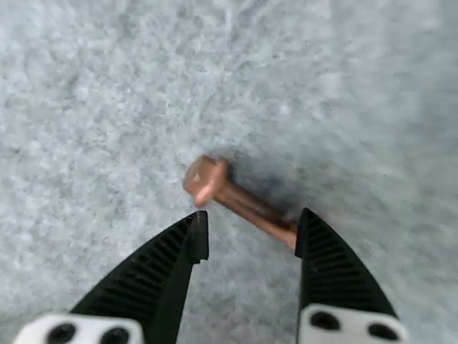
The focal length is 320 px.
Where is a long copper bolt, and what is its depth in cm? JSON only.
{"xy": [205, 180], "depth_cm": 11.6}
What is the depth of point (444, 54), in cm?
10.5
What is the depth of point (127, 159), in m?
0.13
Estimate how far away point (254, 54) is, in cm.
10.6
